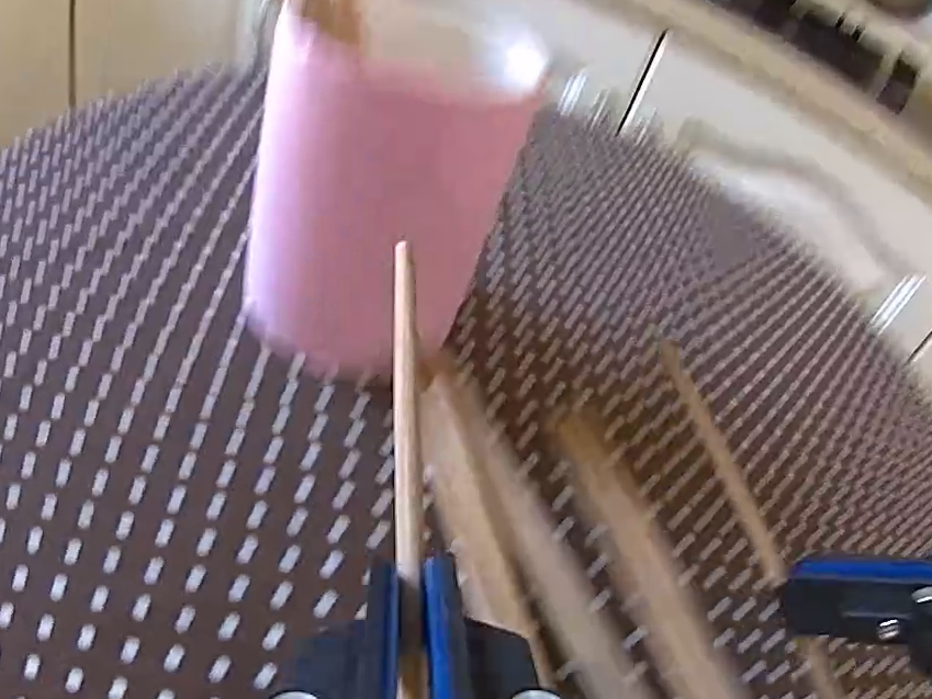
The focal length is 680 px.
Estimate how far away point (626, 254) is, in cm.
33.4
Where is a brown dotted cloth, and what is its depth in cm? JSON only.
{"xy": [47, 511], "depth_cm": 17.8}
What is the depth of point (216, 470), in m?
0.200
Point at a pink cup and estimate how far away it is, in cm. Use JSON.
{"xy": [389, 145], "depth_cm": 16.4}
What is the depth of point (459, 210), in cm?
19.1
